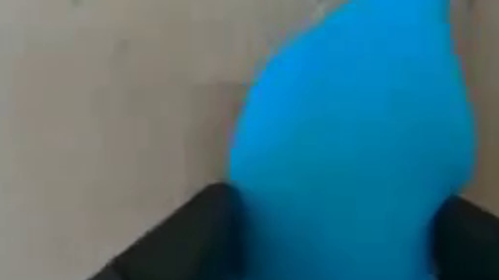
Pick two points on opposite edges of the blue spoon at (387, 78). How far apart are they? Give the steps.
Physical span ≈ 2.9 cm
Opposite edges: (280, 52), (466, 98)
Span in pixels = √((466 − 280)² + (98 − 52)²) = 192 px
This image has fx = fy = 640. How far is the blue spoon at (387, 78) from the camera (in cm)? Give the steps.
Depth = focal length × physical span ÷ span in pixels = 640 × 2.9 ÷ 192 = 9.7 cm
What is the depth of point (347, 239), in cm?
9.4
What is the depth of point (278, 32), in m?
0.10
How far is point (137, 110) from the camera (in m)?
0.10
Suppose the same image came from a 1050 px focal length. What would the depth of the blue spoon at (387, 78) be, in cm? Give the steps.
Depth = focal length × physical span ÷ span in pixels = 1050 × 2.9 ÷ 192 = 15.9 cm
